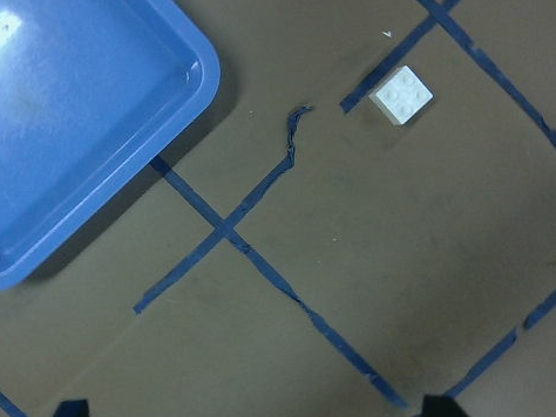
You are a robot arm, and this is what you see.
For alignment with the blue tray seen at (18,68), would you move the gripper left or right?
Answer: left
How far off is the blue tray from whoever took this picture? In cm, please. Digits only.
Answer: 42.9
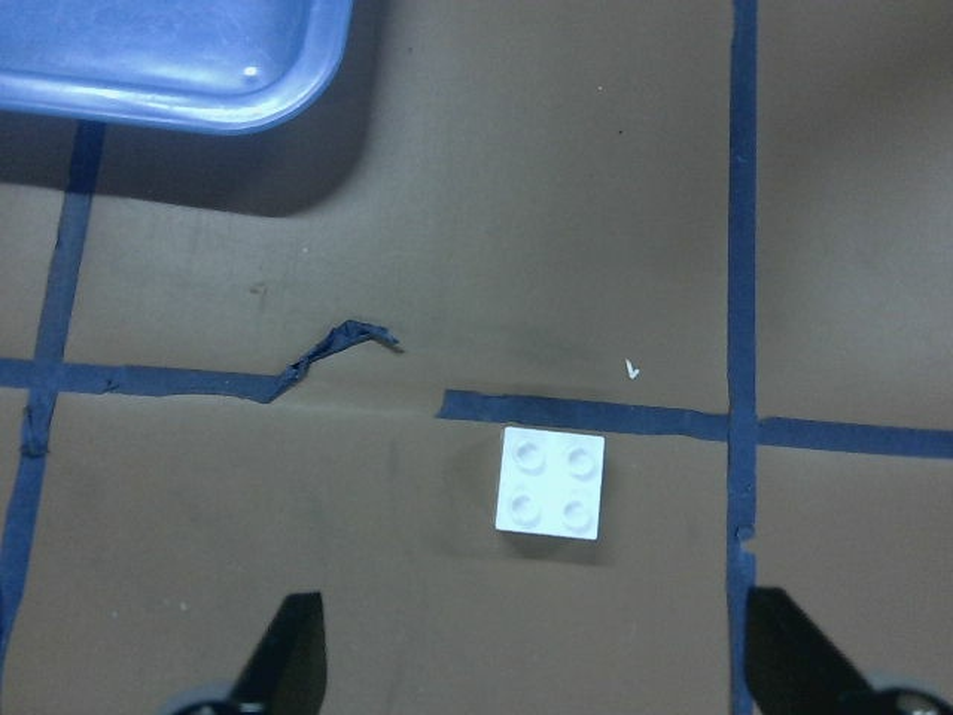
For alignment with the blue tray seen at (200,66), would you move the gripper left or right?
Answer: left
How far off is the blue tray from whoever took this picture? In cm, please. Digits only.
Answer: 25.3
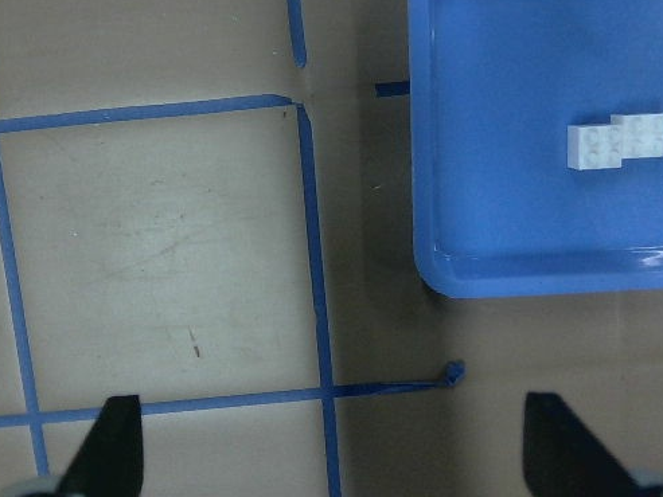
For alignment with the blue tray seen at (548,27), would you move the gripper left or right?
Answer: right
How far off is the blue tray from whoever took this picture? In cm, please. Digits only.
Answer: 46.9
